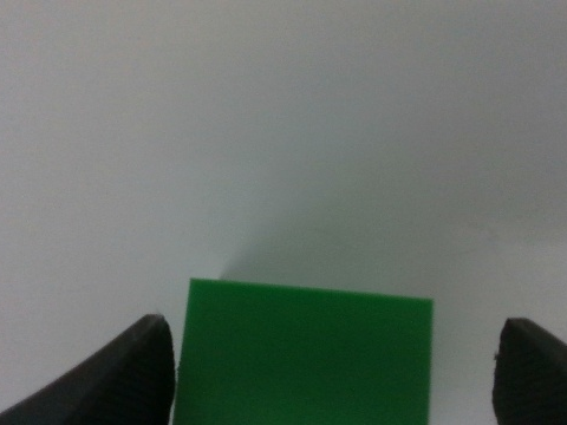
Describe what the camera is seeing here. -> A plain green object with straight edges sits at the bottom of the view, against a pale grey surface. Two dark, rounded shapes, most likely the gripper's fingers, show at the lower left and lower right. The rest of the view is empty.
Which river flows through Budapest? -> The Danube flows through Budapest.
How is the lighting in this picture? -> The lighting is soft and rather dim, with a faint shadow on the pale surface.
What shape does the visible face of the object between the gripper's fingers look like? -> It looks like a square or rectangle, though its lower part is cut off by the edge of the photo.
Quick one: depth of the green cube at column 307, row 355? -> Around 10.7 centimetres.
